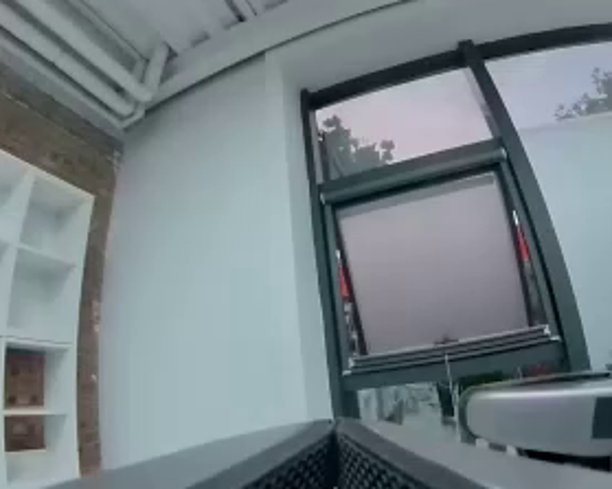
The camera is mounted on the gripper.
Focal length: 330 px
Prompt: How far from the camera would you say the surface at (183, 417) is in metres? Reply in plain English.
Response: It's roughly 1.19 meters from the lens.

Prompt: How far from the camera would you say the surface at (77, 347) is in metres? Reply in plain English.
Response: It's roughly 1.39 meters from the lens.

Prompt: How far from the camera would you say the surface at (567, 121) is in metres? Reply in plain English.
Response: It's roughly 1.22 meters from the lens.

Prompt: How far from the camera would you say the surface at (222, 145) is in metres? Reply in plain English.
Response: It's roughly 1.56 meters from the lens.

Prompt: How far from the camera would you say the surface at (334, 358) is in metres? Reply in plain English.
Response: It's roughly 1.26 meters from the lens.

Prompt: How far from the camera would you say the surface at (332, 3) is in metres? Reply in plain English.
Response: It's roughly 1.47 meters from the lens.

Prompt: depth from camera for the surface at (69, 38)
(in metres) Reply in plain English.
Response: About 1.18 meters.

